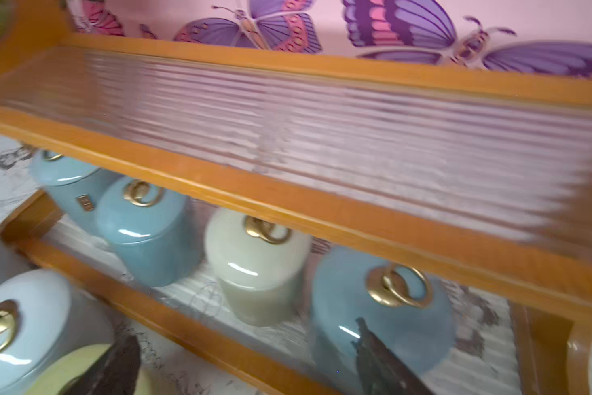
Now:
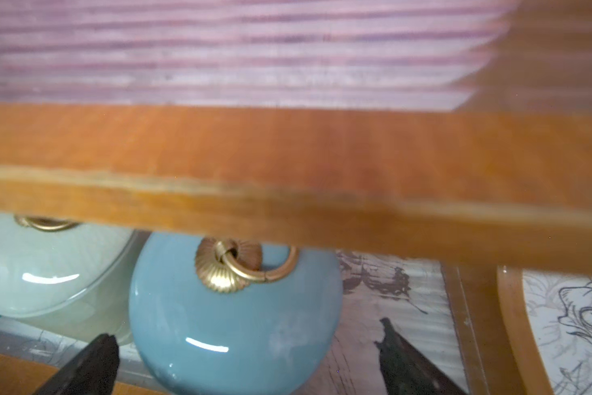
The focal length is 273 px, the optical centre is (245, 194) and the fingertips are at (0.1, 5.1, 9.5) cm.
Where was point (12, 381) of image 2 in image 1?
[185, 330]
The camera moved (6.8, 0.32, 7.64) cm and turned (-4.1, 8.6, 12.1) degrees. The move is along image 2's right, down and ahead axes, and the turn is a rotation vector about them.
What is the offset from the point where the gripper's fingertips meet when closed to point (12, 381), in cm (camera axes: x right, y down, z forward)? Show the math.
In image 1: (185, 330)
Lens distortion: small
With the camera's turn undone = (185, 330) rotated by (4.1, -8.6, -12.1) degrees = (172, 325)
Parallax in x = 172 - 12 = 160 px
Pixels from centre = 172 - 245 = -73 px
Depth = (focal length · move right - pixels from centre · move ahead) / parallax = (273 · 6.8 - (-73) · 7.64) / 160 = (1856.4 - (-557.72)) / 160 = 2414.12 / 160 = 15.1 cm
Right of the camera ≈ -12.9 cm
Down from the camera ≈ 9.7 cm
From the fingertips = (right, down, depth) - fingertips = (-12.9, 9.7, 15.1) - (0.1, 5.1, 9.5) = (-13.0, 4.6, 5.6) cm
Between the fingers? no
